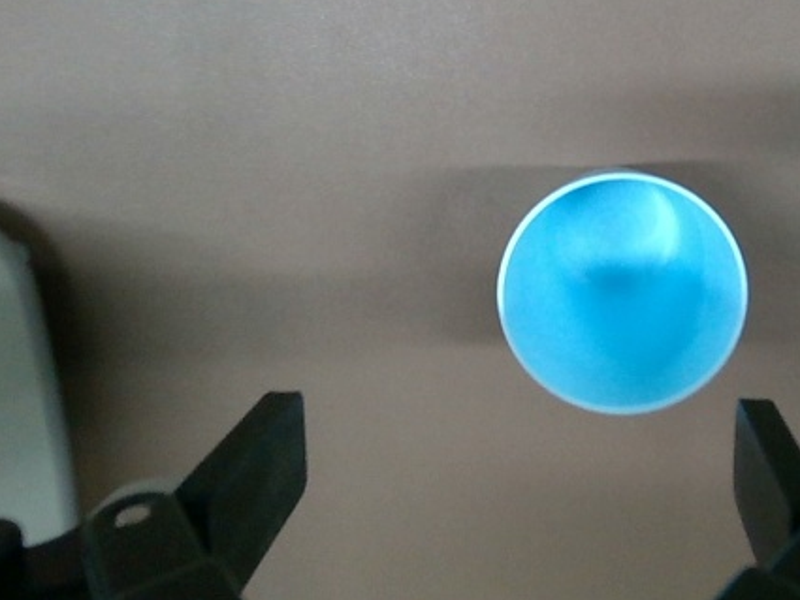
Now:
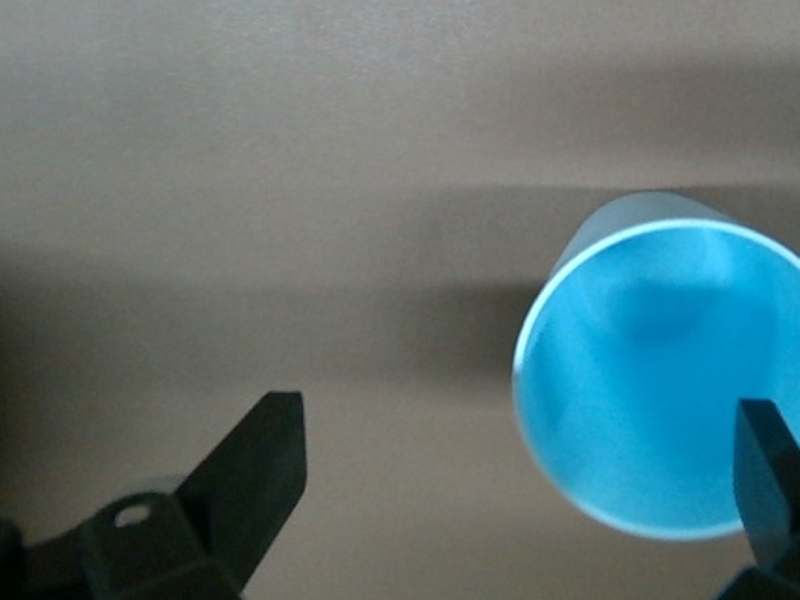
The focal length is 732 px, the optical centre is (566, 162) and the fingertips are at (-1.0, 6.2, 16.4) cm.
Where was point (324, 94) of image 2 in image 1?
[353, 96]
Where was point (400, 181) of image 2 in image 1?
[413, 164]
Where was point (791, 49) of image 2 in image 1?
[722, 53]
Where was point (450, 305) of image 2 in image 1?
[457, 266]
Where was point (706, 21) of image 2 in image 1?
[652, 32]
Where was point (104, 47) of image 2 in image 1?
[180, 63]
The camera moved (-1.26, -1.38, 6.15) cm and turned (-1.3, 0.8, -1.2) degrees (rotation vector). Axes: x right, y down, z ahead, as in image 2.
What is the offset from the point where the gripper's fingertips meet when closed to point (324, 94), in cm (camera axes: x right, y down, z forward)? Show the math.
In image 1: (353, 96)
Lens distortion: small
Corrected for the turn = (353, 96) rotated by (1.3, -0.8, 1.2) degrees = (343, 74)
Shift in y = 74 - 94 = -20 px
Pixels from centre = 74 - 162 = -88 px
Depth = (focal length × move down - pixels from centre × move ahead) / shift = (732 × (-1.38) - (-88) × 6.15) / (-20) = (-1010.16 - (-541.2)) / (-20) = -468.96 / (-20) = 23.4 cm
Right of the camera = (x - centre x) × depth / focal length = (324 - 566) × 23.4 / 732 = -7.7 cm
Down from the camera = (y - centre y) × depth / focal length = (94 - 162) × 23.4 / 732 = -2.2 cm
From the fingertips = (right, down, depth) - fingertips = (-7.7, -2.2, 23.4) - (-1.0, 6.2, 16.4) = (-6.7, -8.4, 7.0) cm
Between the fingers? no
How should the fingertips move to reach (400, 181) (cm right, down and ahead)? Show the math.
In image 1: (413, 164)
Lens distortion: small
Corrected for the turn = (413, 164) rotated by (1.3, -0.8, 1.2) degrees = (402, 144)
Shift in y = 144 - 181 = -37 px
Pixels from centre = 144 - 162 = -18 px
Depth = (focal length × move down - pixels from centre × move ahead) / shift = (732 × (-1.38) - (-18) × 6.15) / (-37) = (-1010.16 - (-110.7)) / (-37) = -899.46 / (-37) = 24.3 cm
Right of the camera = (x - centre x) × depth / focal length = (400 - 566) × 24.3 / 732 = -5.5 cm
Down from the camera = (y - centre y) × depth / focal length = (181 - 162) × 24.3 / 732 = 0.6 cm
From the fingertips = (right, down, depth) - fingertips = (-5.5, 0.6, 24.3) - (-1.0, 6.2, 16.4) = (-4.5, -5.6, 7.9) cm
Between the fingers? no
